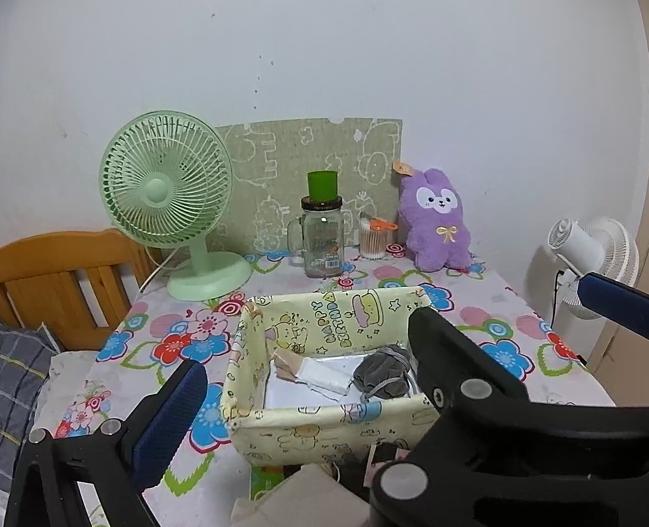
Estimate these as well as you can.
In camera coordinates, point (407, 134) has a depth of 0.59 meters.
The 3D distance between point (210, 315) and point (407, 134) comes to 0.52 meters.
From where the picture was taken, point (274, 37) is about 0.48 meters away.
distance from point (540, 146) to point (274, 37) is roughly 0.69 meters
